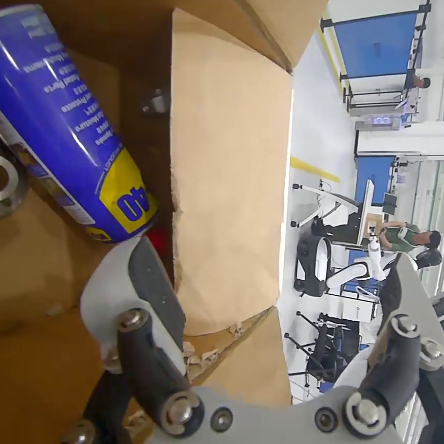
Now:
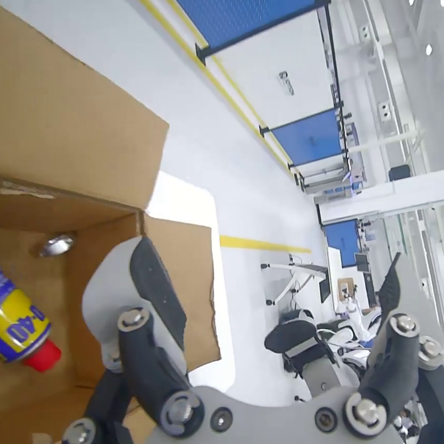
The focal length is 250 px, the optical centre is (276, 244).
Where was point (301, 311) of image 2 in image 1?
[321, 239]
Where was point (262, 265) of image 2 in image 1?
[294, 185]
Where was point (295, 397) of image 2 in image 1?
[297, 314]
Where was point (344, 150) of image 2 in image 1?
[410, 70]
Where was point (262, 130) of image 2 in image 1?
[323, 23]
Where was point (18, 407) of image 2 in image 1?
hidden
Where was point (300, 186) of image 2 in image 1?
[346, 105]
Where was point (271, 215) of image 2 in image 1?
[310, 132]
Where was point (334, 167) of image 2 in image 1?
[391, 89]
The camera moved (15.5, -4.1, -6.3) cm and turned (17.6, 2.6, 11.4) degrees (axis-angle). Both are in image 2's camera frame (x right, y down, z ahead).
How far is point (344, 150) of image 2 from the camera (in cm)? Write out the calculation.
Same point in image 1: (410, 70)
Lens distortion: too large to triangulate
Depth ~ 410.3 cm
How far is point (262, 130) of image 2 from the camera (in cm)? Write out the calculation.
Same point in image 1: (323, 23)
Lens distortion: too large to triangulate
Depth ~ 339.9 cm
